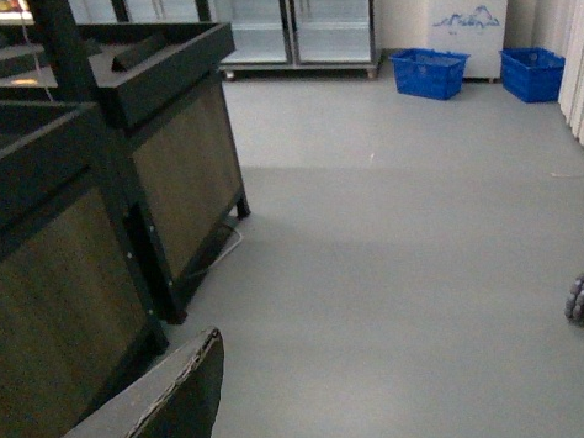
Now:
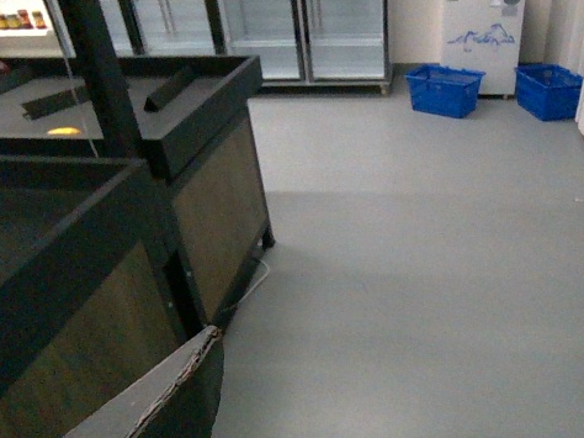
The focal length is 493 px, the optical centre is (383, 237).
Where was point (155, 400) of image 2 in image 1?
on the gripper
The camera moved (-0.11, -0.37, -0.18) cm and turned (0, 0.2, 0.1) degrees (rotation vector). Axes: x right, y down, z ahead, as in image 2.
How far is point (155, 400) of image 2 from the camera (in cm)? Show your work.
Match in image 1: it moves with the camera, so can't triangulate
Estimated depth: about 7.6 cm
